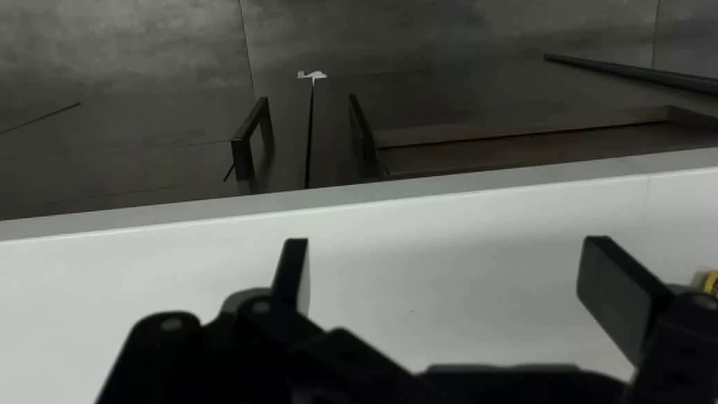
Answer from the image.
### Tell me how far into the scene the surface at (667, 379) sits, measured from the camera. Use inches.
3.4 in

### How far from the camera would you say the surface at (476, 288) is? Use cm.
34.5 cm

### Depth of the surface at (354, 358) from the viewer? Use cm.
9.1 cm

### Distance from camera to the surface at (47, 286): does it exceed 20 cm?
yes

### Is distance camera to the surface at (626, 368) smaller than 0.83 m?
yes

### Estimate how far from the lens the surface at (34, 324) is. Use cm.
33.2 cm

